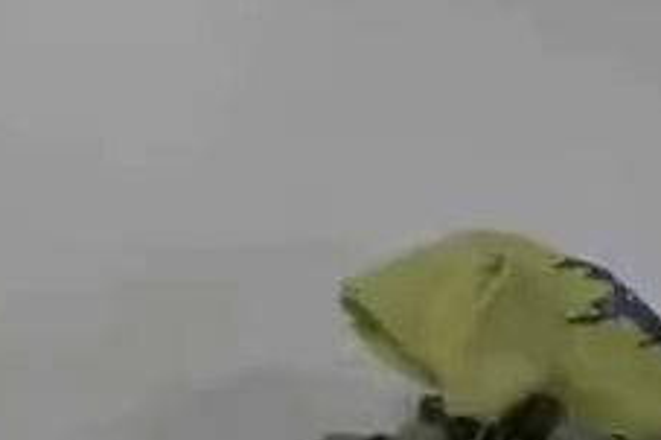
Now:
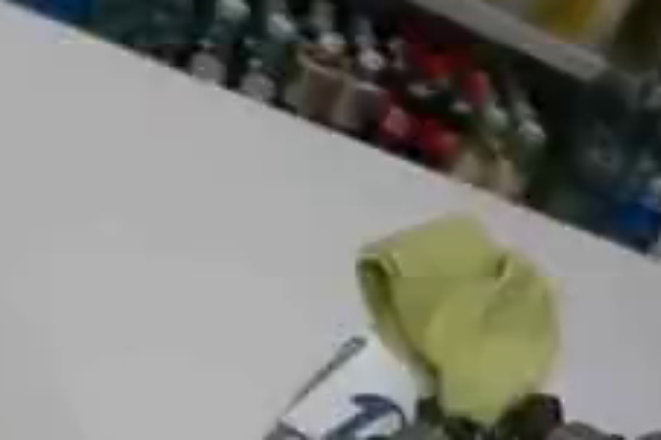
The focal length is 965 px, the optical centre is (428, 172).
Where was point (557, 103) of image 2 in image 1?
out of view
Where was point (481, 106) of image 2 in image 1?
out of view
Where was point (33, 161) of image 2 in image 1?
[459, 32]
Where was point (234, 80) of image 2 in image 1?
out of view
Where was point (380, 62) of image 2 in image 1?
out of view
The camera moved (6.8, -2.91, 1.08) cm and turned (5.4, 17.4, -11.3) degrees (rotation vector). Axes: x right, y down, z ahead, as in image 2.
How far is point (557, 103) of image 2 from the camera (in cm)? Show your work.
In image 1: out of view, so can't triangulate
Depth ≈ 156.0 cm
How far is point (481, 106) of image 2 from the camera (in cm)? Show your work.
In image 1: out of view, so can't triangulate
Depth ≈ 147.4 cm
